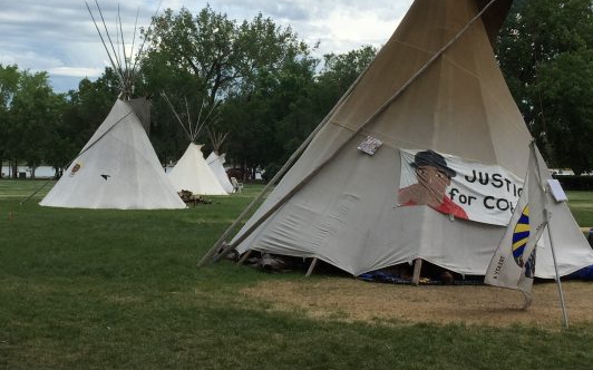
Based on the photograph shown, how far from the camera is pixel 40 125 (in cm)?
7047

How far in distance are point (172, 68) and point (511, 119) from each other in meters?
59.9

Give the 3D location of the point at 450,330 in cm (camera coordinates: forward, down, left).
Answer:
(977, 156, -164)

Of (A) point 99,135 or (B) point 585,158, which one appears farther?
(B) point 585,158

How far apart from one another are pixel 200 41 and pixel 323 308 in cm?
6825

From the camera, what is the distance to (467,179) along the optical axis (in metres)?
13.9

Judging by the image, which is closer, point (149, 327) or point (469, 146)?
point (149, 327)

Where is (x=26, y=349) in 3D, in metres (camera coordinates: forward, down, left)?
(8.15, 1.57, 2.56)

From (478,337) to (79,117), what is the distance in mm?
66475

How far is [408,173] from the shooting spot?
13893mm

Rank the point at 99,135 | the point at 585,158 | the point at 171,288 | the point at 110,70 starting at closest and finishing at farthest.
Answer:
the point at 171,288 → the point at 99,135 → the point at 585,158 → the point at 110,70

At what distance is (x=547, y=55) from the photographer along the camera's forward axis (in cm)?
6299

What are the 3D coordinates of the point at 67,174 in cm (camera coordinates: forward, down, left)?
(3005, -36, 801)

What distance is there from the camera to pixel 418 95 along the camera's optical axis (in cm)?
1453

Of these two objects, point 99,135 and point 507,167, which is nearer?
point 507,167

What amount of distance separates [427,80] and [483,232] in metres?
2.63

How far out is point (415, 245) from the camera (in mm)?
13540

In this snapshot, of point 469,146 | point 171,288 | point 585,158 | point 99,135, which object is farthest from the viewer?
point 585,158

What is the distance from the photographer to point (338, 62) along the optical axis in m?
75.6

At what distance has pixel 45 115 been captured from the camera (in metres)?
71.2

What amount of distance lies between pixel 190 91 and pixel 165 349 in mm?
63426

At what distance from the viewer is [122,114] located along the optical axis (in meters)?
29.3

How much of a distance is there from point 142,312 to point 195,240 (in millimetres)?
8588
